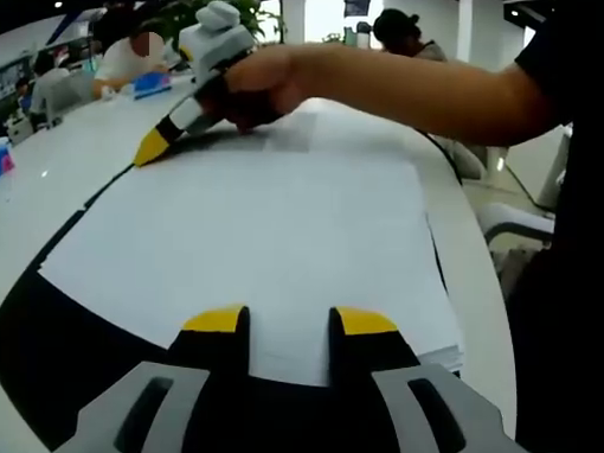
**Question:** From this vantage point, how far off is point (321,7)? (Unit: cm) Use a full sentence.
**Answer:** The camera is separated from point (321,7) by 353.8 cm.

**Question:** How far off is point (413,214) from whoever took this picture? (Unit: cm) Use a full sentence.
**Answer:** Along the camera's viewing axis, point (413,214) is 18.7 cm out.

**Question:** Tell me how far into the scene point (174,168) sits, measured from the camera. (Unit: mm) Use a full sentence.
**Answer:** Point (174,168) is at a depth of 228 mm.

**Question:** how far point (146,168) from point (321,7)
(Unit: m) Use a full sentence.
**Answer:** The estimated distance from point (321,7) to point (146,168) is 5.385 m.

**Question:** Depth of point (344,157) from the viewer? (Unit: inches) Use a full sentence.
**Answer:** The distance between the lens and point (344,157) is 9.9 in.

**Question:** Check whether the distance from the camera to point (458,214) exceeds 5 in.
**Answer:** Yes.

